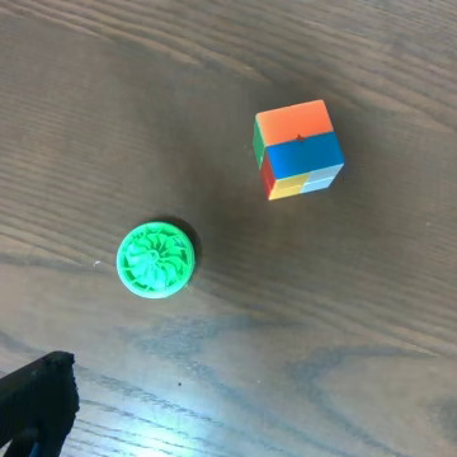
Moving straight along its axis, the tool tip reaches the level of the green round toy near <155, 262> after 16.7 centimeters.
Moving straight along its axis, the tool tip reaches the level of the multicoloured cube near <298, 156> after 19.7 centimeters.
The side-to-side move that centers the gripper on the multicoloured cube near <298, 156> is 2.1 centimeters to the right.
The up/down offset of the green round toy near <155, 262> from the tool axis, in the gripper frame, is 6.9 centimeters down.
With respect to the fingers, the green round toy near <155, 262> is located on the left.
